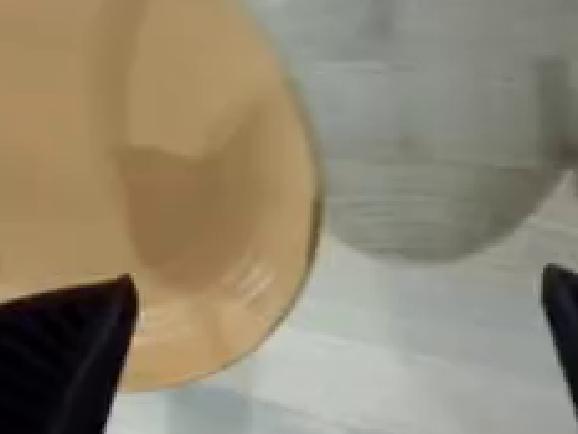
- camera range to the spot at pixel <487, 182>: 15.4 inches
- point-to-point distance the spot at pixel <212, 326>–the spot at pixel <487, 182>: 6.6 inches
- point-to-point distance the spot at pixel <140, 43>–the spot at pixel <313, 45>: 7.9 inches
